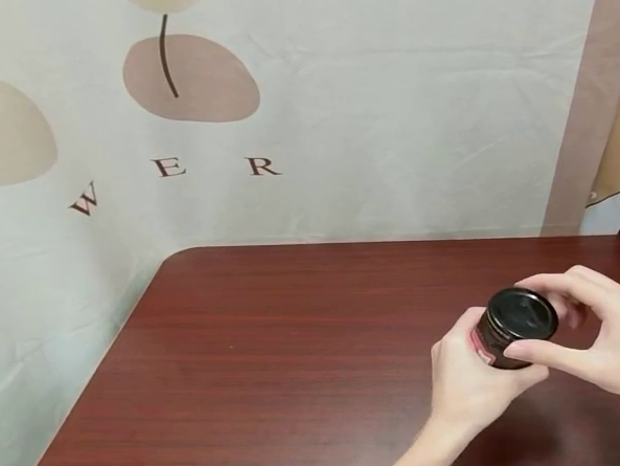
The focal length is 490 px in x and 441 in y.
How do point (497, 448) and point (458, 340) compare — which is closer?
point (458, 340)

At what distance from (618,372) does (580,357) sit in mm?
28

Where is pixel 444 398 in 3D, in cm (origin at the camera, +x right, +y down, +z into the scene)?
(10.0, 14.0, 35.5)

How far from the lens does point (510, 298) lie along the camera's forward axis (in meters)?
0.353

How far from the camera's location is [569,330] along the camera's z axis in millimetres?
351

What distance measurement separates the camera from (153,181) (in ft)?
2.355

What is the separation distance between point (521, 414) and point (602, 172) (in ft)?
1.142

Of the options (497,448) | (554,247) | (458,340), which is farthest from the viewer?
(554,247)

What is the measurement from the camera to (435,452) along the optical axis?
33.4cm

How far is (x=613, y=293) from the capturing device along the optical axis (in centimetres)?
31.5

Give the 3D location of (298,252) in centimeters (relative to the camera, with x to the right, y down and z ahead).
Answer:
(-1.5, 3.3, 76.6)

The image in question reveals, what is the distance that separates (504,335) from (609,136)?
1.150 feet

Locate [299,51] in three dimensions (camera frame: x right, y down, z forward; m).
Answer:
(-0.007, -0.206, 0.558)

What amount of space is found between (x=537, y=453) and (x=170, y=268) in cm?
58.3

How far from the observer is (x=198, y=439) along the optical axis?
53.8 cm

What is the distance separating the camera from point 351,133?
2.007 ft

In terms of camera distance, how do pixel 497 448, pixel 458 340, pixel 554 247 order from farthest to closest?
pixel 554 247 → pixel 497 448 → pixel 458 340

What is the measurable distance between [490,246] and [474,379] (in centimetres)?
39.1

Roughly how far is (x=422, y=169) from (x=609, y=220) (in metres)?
0.269

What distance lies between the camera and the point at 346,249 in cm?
75.0

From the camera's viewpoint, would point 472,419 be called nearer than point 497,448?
Yes

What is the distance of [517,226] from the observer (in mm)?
655

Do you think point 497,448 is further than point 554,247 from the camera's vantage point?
No
